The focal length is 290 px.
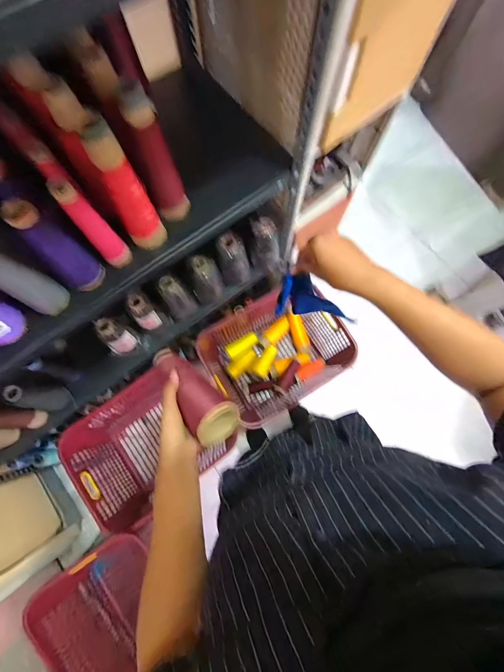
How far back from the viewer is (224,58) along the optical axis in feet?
2.087

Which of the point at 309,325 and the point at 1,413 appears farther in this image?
the point at 309,325

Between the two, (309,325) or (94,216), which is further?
(309,325)

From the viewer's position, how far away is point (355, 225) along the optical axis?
1625 millimetres

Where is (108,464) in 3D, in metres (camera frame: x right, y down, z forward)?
(-0.559, 0.500, 1.142)

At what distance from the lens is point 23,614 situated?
860 mm

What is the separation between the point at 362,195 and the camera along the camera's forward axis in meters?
1.519

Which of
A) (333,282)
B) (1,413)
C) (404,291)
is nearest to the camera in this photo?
(404,291)

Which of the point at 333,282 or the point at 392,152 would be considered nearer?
the point at 333,282

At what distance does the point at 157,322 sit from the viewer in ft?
2.706

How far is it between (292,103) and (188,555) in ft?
2.583

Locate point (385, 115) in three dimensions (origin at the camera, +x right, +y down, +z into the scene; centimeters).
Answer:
(34.4, -56.6, 75.2)

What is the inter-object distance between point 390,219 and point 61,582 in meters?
2.070

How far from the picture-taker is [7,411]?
71.2 centimetres

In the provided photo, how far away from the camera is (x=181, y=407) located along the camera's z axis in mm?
449

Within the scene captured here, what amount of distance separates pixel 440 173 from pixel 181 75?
1.682 metres

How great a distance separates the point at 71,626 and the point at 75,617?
0.080ft

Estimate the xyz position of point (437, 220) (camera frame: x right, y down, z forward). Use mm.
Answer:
(1157, -718, 1823)

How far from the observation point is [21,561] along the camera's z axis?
883mm

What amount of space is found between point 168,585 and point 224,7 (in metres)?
0.946

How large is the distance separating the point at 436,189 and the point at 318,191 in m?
1.302

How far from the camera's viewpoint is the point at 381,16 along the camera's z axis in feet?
1.767

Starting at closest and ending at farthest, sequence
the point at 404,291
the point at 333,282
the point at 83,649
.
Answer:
the point at 404,291, the point at 333,282, the point at 83,649
